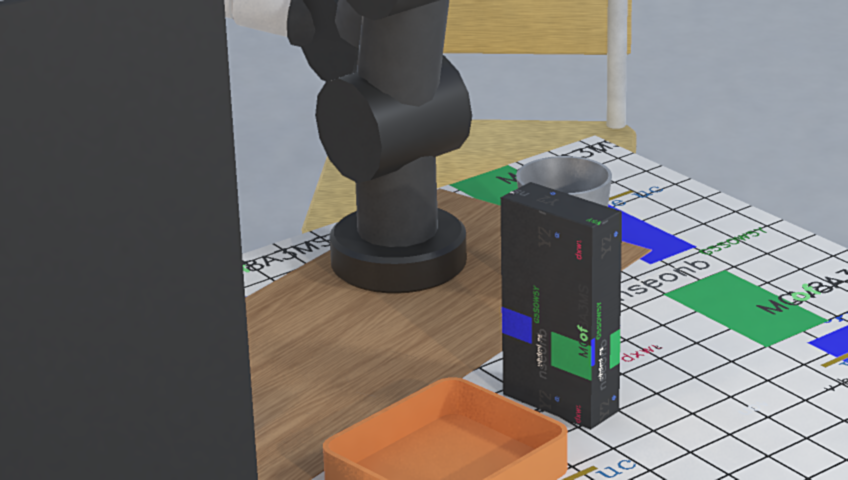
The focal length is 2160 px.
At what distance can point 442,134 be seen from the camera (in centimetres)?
187.2

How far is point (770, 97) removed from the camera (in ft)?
14.628

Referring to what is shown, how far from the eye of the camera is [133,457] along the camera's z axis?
139.4cm

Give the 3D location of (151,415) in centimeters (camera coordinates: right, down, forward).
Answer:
(-17.5, 11.3, 139.0)

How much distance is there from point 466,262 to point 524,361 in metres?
0.261

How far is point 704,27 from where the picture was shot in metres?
4.844

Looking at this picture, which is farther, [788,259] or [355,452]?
[788,259]

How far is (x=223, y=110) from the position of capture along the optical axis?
133.7 centimetres

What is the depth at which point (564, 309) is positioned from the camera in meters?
1.656

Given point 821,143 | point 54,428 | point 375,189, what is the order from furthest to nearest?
point 821,143 > point 375,189 > point 54,428

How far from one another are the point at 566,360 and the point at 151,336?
16.44 inches

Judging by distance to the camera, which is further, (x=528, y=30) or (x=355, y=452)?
(x=528, y=30)

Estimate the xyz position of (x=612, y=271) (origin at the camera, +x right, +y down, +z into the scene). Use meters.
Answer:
(0.143, 0.024, 1.645)

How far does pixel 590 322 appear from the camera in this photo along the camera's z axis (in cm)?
164.3

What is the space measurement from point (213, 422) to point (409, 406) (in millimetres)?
282

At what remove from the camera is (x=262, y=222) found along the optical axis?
3.976 m

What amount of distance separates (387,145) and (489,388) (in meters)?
0.233
